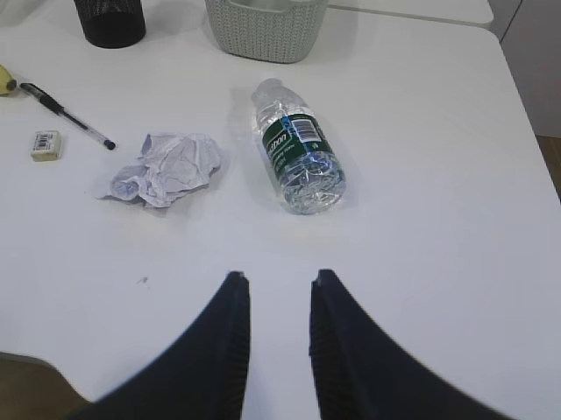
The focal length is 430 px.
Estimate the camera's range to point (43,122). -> 47.1 centimeters
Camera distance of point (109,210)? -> 40.6 centimeters
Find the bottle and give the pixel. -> (298,149)
